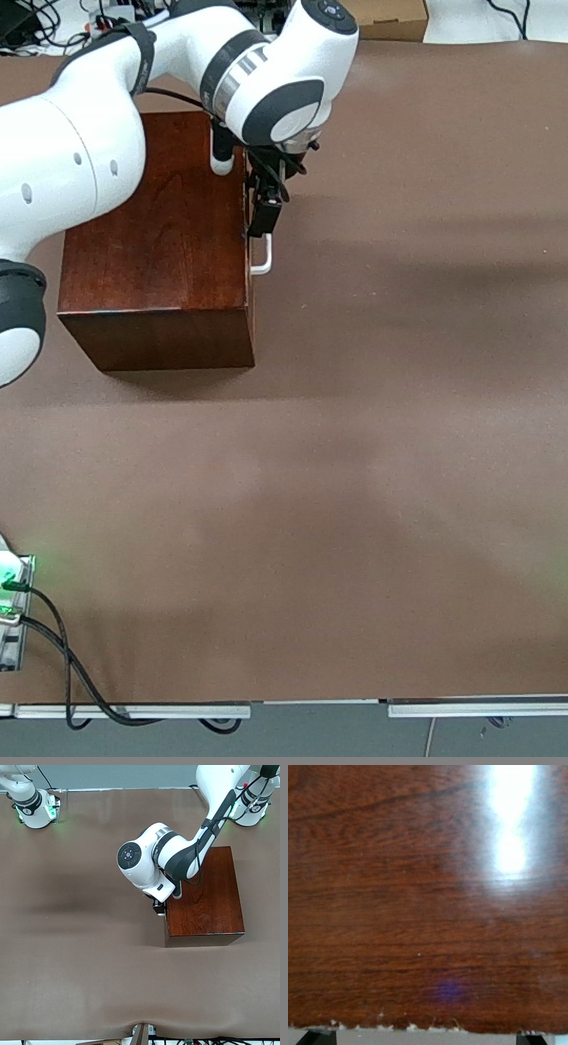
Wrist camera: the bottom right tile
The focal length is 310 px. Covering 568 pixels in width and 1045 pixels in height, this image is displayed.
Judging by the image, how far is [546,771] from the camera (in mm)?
113

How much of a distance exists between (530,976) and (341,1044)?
259 millimetres

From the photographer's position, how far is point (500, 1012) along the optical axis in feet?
0.34

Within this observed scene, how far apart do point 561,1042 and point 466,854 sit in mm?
185

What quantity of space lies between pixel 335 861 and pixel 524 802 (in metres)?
0.07

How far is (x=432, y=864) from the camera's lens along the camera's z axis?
113 mm

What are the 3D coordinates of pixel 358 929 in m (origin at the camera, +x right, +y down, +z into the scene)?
(-0.025, 0.009, 0.114)

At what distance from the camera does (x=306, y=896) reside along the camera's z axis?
4.66 inches

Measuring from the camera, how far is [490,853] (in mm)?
111

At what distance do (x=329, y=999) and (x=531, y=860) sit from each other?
8.8cm

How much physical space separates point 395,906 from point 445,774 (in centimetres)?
5.3

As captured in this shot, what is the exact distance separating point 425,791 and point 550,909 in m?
0.06

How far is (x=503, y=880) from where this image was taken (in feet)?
0.36

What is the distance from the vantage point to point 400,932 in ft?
0.37

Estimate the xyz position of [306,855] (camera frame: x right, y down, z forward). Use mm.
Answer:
(-46, -19, 120)

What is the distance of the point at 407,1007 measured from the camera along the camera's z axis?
0.354 feet

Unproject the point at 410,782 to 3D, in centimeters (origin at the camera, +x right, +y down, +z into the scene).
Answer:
(-0.6, -4.6, 11.9)

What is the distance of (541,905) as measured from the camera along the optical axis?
107 millimetres
